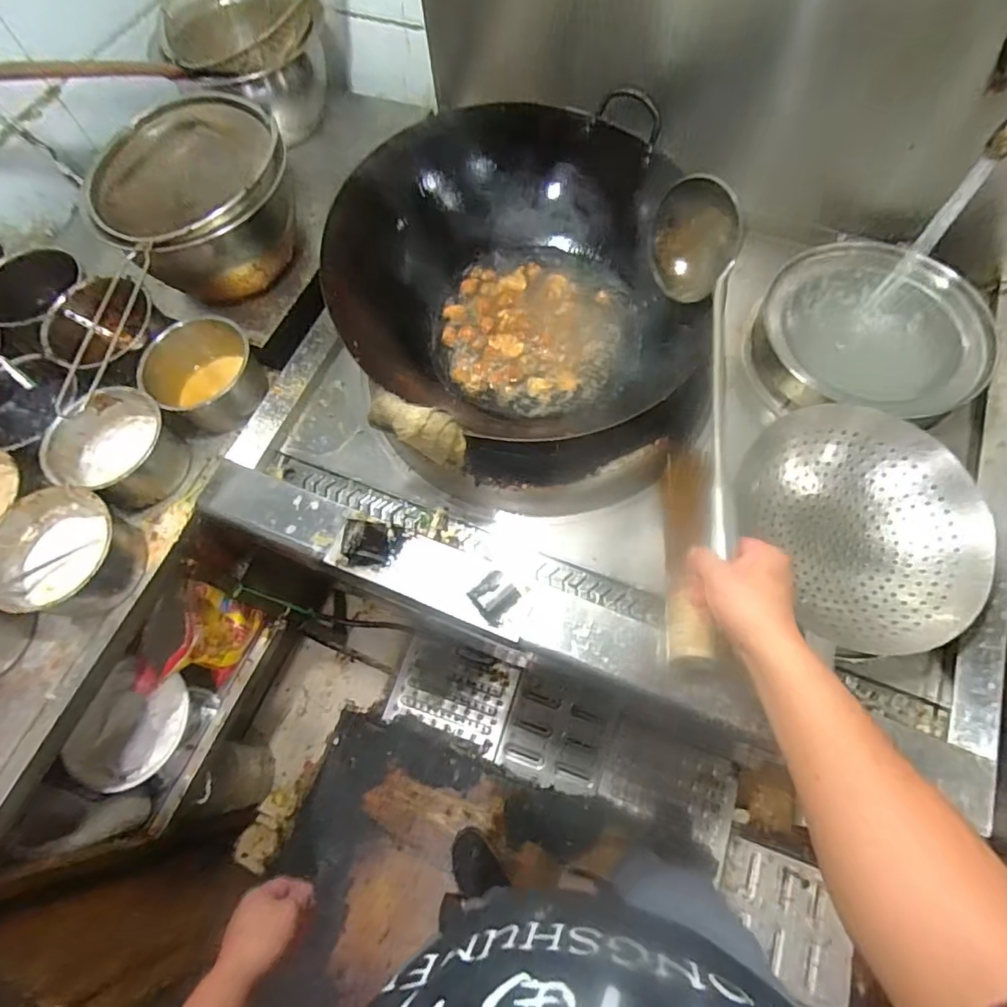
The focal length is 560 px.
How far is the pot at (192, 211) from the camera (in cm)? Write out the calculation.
Endpoints: (83, 199), (295, 199)
Real size ≈ 31.9 cm
Apparent size = 295 − 83 = 212 px
Depth = focal length × real size ÷ apparent size = 560 × 31.9 ÷ 212 = 84.3 cm
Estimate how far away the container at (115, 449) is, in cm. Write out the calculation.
Endpoints: (38, 453), (191, 453)
Real size ≈ 20.9 cm
Apparent size = 191 − 38 = 153 px
Depth = focal length × real size ÷ apparent size = 560 × 20.9 ÷ 153 = 76.5 cm
